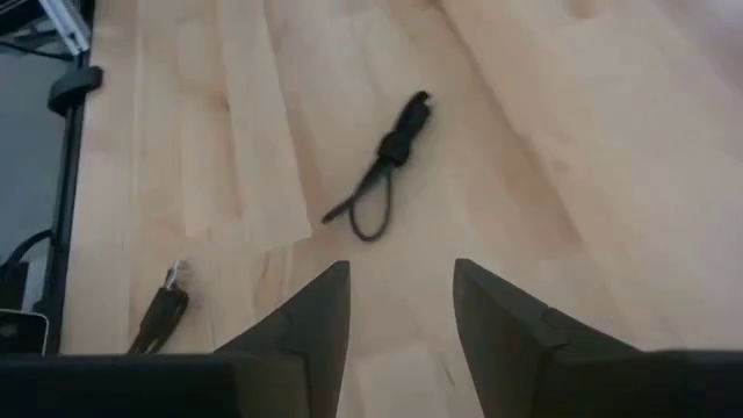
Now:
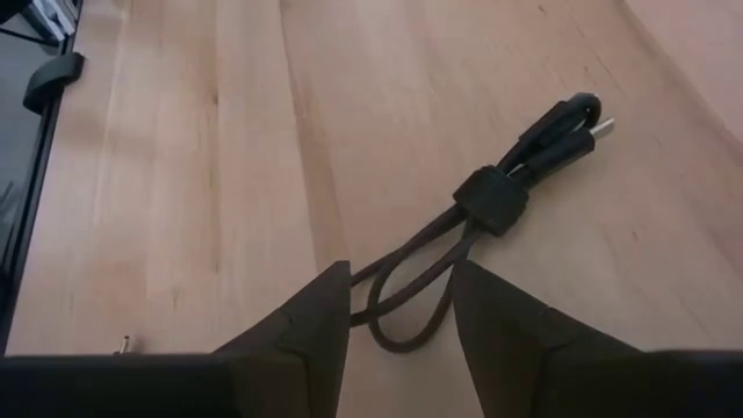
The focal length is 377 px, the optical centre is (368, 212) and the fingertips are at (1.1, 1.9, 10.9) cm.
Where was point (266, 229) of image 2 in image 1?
[272, 190]
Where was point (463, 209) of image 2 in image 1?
[383, 156]
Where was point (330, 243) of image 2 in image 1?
[315, 194]
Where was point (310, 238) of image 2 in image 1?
[301, 192]
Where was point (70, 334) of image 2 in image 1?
[125, 267]
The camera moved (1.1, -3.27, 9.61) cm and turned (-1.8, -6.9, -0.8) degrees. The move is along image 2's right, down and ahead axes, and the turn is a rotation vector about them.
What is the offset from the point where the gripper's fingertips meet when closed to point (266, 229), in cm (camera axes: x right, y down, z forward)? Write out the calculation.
Same point in image 1: (272, 190)
Lens distortion: small
With the camera's turn undone = (272, 190) rotated by (1.8, 6.9, 0.8) degrees = (319, 178)
Disparity in x = 319 - 266 = 53 px
Pixels from centre = 319 - 368 = -49 px
Depth = (focal length * move right - pixels from centre * move ahead) / disparity = (377 * 1.1 - (-49) * 9.61) / 53 = (414.7 - (-470.89)) / 53 = 885.59 / 53 = 16.7 cm
Right of the camera = (x - centre x) * depth / focal length = (266 - 368) * 16.7 / 377 = -4.5 cm
Down from the camera = (y - centre y) * depth / focal length = (229 - 212) * 16.7 / 377 = 0.8 cm
Offset = (right, down, depth) - fingertips = (-4.5, 0.8, 16.7) - (1.1, 1.9, 10.9) = (-5.6, -1.1, 5.8) cm
Between the fingers? no
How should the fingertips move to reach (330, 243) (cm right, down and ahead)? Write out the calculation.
Same point in image 1: (315, 194)
Lens distortion: small
With the camera's turn undone = (315, 194) rotated by (1.8, 6.9, 0.8) degrees = (361, 182)
Disparity in y = 182 - 243 = -61 px
Pixels from centre = 182 - 212 = -30 px
Depth = (focal length * move down - pixels from centre * move ahead) / disparity = (377 * (-3.27) - (-30) * 9.61) / (-61) = (-1232.79 - (-288.3)) / (-61) = -944.49 / (-61) = 15.5 cm
Right of the camera = (x - centre x) * depth / focal length = (330 - 368) * 15.5 / 377 = -1.6 cm
Down from the camera = (y - centre y) * depth / focal length = (243 - 212) * 15.5 / 377 = 1.3 cm
Offset = (right, down, depth) - fingertips = (-1.6, 1.3, 15.5) - (1.1, 1.9, 10.9) = (-2.7, -0.6, 4.6) cm
Between the fingers? no
